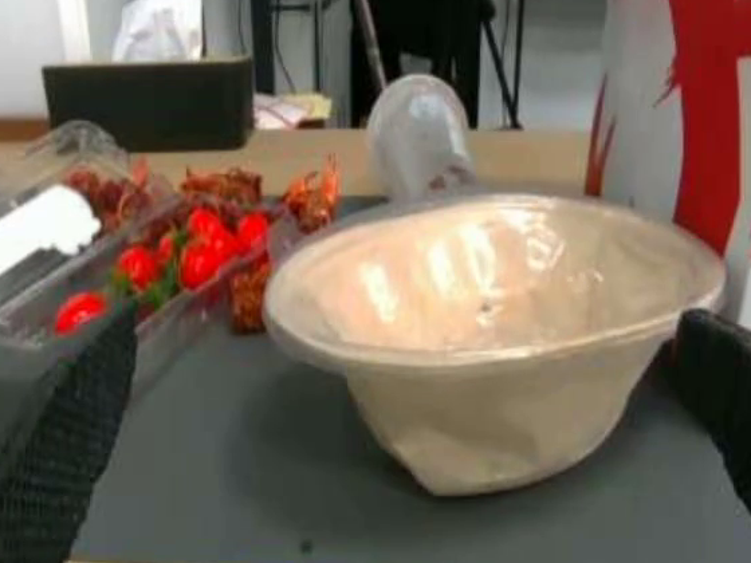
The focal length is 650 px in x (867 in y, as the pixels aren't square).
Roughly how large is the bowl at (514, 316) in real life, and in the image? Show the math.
True span: about 13.8 cm
Edge pixels: (401, 207), (619, 418)
Apparent span = sqrt((619 - 401)^2 + (418 - 207)^2) = 303 px
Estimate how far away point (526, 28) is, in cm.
269.1
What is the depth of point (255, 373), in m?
0.370
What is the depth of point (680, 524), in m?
0.267
